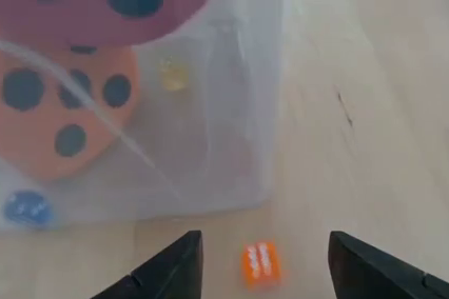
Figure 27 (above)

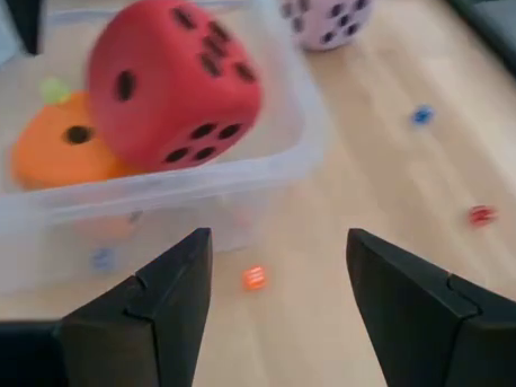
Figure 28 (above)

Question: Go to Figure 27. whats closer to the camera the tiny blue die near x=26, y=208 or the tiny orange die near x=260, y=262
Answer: the tiny orange die

